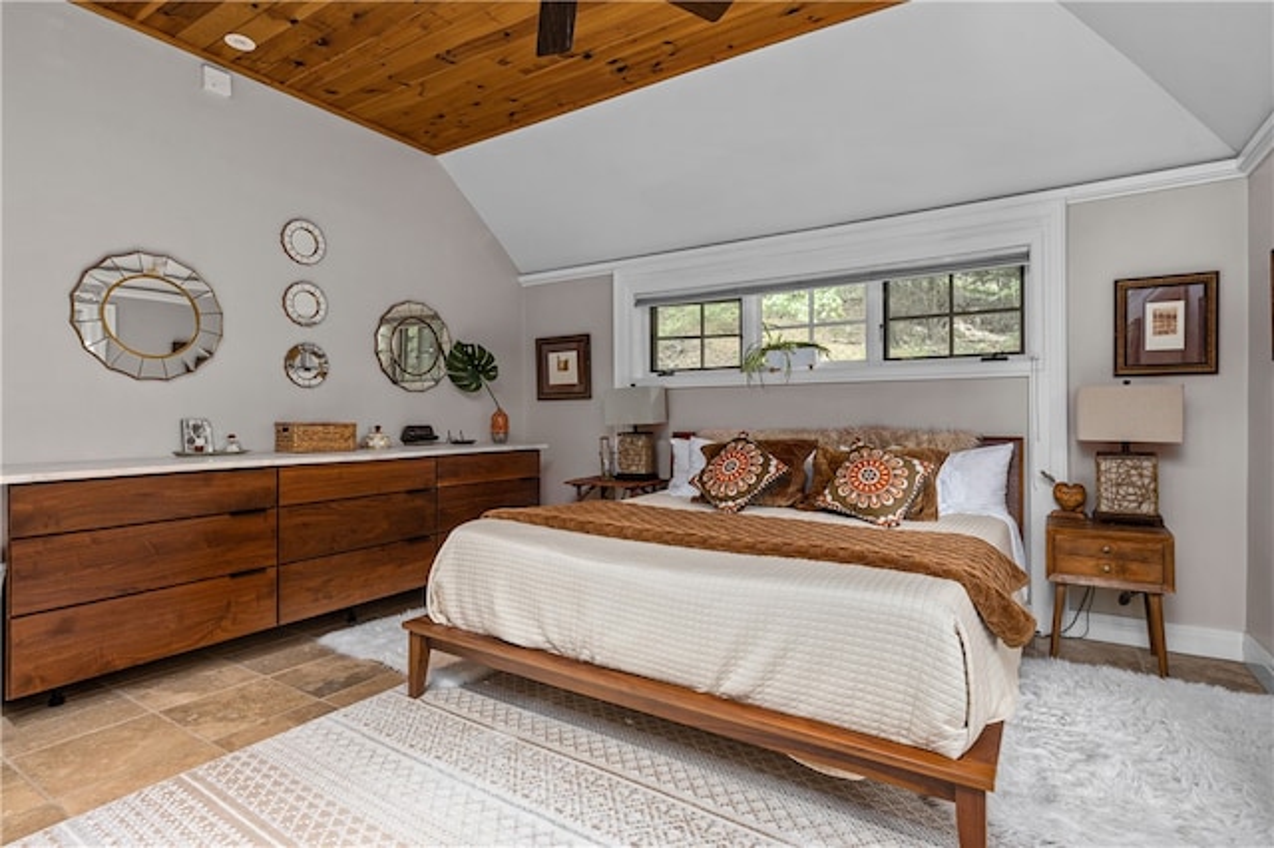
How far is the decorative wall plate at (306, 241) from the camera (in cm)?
387.6
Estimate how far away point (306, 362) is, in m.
3.89
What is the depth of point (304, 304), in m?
3.88
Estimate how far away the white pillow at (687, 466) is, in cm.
407.8
